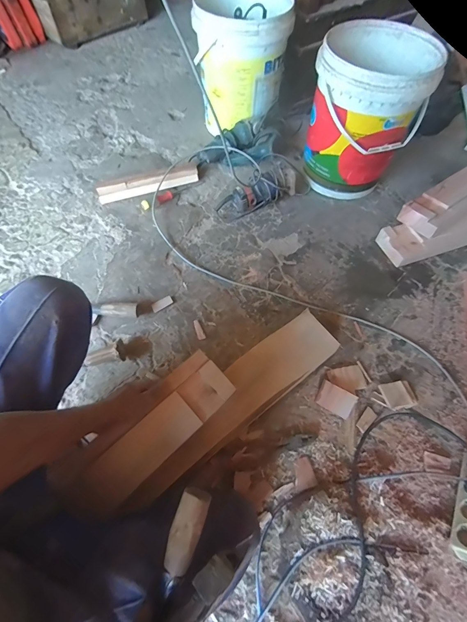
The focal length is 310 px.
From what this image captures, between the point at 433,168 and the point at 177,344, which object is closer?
the point at 177,344

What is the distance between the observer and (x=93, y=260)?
91.1cm

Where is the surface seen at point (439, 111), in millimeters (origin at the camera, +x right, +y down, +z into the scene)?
(755, -733, 1155)

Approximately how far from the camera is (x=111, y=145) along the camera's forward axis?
1.187 metres

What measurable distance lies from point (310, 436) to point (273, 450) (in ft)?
0.279

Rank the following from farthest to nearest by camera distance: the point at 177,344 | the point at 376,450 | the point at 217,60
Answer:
the point at 217,60 → the point at 177,344 → the point at 376,450

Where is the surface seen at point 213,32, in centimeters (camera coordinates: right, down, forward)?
(-5.9, -82.2, 92.7)

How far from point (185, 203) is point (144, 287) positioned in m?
0.350

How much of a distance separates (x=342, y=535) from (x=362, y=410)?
0.246m

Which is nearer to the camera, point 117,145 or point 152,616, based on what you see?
point 152,616

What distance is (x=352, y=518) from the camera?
0.568 meters

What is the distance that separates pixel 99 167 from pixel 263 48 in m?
0.653

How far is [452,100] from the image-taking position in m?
1.114

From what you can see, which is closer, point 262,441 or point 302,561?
point 302,561

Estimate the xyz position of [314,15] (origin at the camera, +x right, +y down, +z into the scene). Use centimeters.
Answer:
(27.1, -98.4, 104.6)

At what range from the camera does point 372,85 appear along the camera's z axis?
2.433 ft

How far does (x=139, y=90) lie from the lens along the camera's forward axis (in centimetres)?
137.9

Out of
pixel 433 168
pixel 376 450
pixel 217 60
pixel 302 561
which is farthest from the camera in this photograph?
pixel 433 168

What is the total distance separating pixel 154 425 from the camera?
1.873ft

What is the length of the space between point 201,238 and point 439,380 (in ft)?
2.410

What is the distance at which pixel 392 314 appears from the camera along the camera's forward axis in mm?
827

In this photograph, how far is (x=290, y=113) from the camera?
1250 millimetres

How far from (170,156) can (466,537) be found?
1318 millimetres
